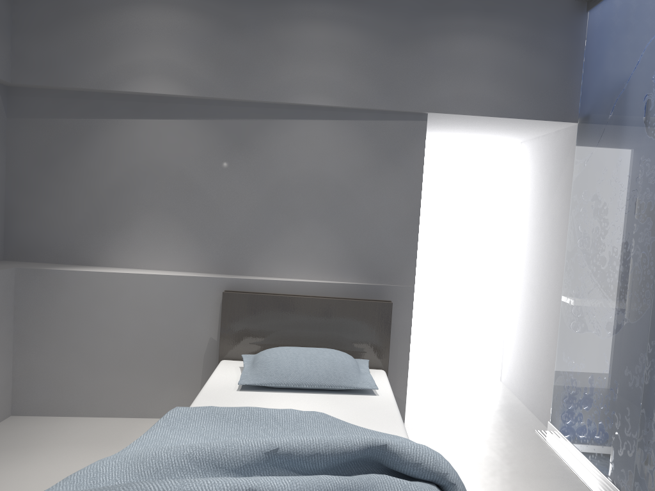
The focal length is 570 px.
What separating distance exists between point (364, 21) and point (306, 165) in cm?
95

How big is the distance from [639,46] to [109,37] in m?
2.97

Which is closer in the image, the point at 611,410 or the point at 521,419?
the point at 611,410

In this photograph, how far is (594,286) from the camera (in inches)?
126

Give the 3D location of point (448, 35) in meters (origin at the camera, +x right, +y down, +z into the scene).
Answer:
(0.75, -1.30, 3.50)

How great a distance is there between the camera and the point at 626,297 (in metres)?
2.85

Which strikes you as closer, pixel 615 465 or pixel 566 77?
pixel 615 465

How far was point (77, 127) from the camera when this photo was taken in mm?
3570

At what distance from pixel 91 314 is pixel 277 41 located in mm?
2004

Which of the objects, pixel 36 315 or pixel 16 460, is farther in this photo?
pixel 36 315

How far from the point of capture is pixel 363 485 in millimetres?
1775

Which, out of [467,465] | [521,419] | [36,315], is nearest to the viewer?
[467,465]

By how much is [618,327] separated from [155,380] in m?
2.66

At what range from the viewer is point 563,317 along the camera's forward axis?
3.57 metres

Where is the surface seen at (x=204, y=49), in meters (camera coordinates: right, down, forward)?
(-0.75, -1.20, 3.46)

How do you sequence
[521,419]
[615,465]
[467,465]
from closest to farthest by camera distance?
[615,465]
[467,465]
[521,419]

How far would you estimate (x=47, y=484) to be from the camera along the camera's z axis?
2650 mm

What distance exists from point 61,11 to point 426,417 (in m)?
3.46

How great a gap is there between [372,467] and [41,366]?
2.36m

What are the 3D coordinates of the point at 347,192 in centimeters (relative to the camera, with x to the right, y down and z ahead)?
(12, -34, 360)

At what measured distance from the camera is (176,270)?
11.9 ft

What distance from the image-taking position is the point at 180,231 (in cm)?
362

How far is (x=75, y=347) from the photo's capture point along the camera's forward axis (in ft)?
11.2
